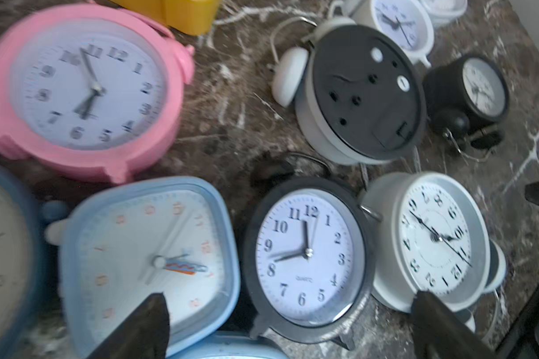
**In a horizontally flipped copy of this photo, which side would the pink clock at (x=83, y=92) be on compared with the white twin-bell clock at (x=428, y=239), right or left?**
Right.

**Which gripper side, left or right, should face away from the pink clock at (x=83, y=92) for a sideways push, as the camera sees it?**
Right.

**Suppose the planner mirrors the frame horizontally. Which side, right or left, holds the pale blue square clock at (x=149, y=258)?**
Right.

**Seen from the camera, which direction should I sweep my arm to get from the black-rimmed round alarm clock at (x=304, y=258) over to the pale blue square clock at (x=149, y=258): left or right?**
Left.

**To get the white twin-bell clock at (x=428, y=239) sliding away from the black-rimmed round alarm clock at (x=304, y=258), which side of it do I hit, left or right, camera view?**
Left.

